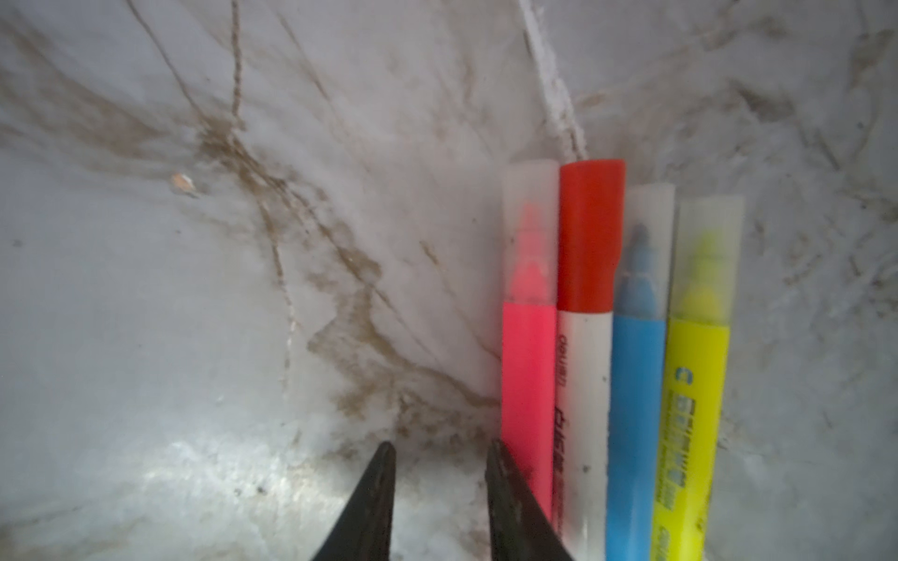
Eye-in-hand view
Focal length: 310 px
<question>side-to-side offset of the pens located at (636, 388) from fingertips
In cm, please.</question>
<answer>right: 5.7 centimeters</answer>
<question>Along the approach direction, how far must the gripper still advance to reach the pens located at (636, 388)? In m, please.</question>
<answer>about 0.007 meters</answer>
